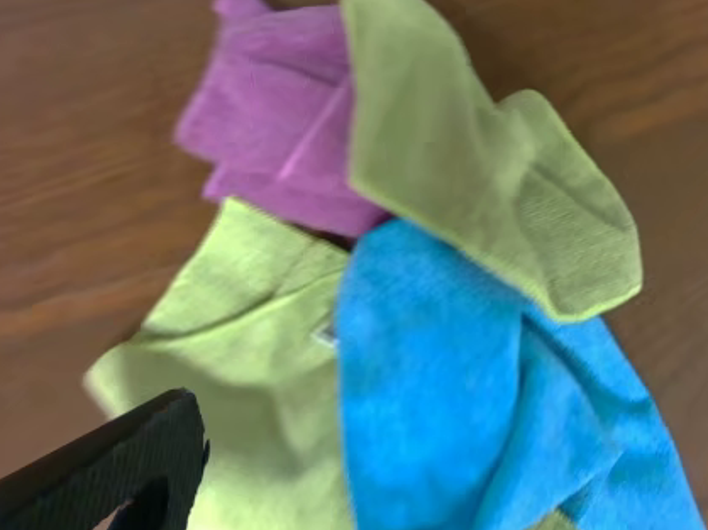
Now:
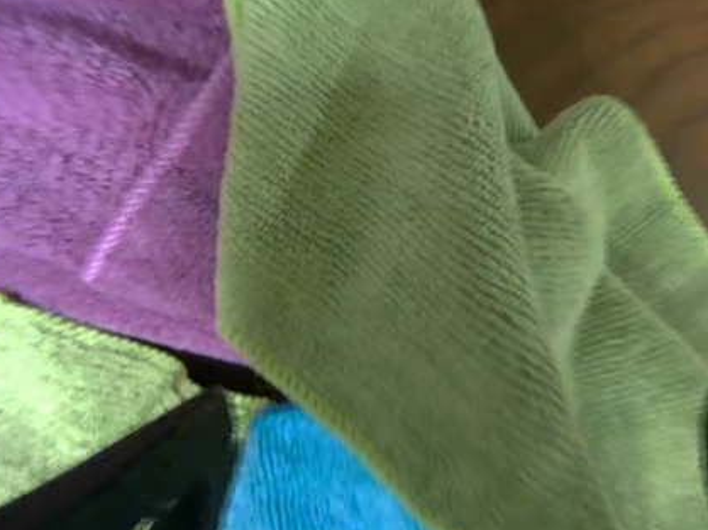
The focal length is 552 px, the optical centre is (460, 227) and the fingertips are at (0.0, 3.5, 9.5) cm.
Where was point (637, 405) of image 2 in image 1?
[548, 229]
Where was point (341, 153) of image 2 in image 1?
[402, 105]
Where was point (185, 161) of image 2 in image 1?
[330, 120]
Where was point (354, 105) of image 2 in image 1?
[406, 87]
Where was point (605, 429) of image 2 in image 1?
[533, 238]
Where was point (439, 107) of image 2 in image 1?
[441, 85]
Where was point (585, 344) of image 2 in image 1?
[519, 201]
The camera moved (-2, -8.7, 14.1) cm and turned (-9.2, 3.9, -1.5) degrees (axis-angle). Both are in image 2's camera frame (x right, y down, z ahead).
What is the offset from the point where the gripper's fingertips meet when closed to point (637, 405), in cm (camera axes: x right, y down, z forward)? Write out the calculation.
Same point in image 1: (548, 229)
Lens distortion: small
Without the rotation = (548, 229) rotated by (9.2, -3.9, 1.5) degrees = (512, 142)
Parallax in y = 142 - 405 = -263 px
Pixels from centre = 142 - 227 = -85 px
Depth = (focal length * move down - pixels from centre * move ahead) / parallax = (552 * (-8.7) - (-85) * 14.1) / (-263) = (-4802.4 - (-1198.5)) / (-263) = -3603.9 / (-263) = 13.7 cm
Right of the camera = (x - centre x) * depth / focal length = (637 - 460) * 13.7 / 552 = 4.4 cm
Down from the camera = (y - centre y) * depth / focal length = (405 - 227) * 13.7 / 552 = 4.4 cm
Offset = (right, down, depth) - fingertips = (4.4, 4.4, 13.7) - (0.0, 3.5, 9.5) = (4.4, 0.9, 4.2) cm
Is that point where the fingertips would close? no
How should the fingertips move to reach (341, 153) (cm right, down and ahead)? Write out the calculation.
Same point in image 1: (402, 105)
Lens distortion: small
Without the rotation = (402, 105) rotated by (9.2, -3.9, 1.5) degrees = (364, 4)
Parallax in y = 4 - 153 = -149 px
Pixels from centre = 4 - 227 = -223 px
Depth = (focal length * move down - pixels from centre * move ahead) / parallax = (552 * (-8.7) - (-223) * 14.1) / (-149) = (-4802.4 - (-3144.3)) / (-149) = -1658.1 / (-149) = 11.1 cm
Right of the camera = (x - centre x) * depth / focal length = (341 - 460) * 11.1 / 552 = -2.4 cm
Down from the camera = (y - centre y) * depth / focal length = (153 - 227) * 11.1 / 552 = -1.5 cm
Offset = (right, down, depth) - fingertips = (-2.4, -1.5, 11.1) - (0.0, 3.5, 9.5) = (-2.4, -5.0, 1.6) cm
Is that point where the fingertips would close? no
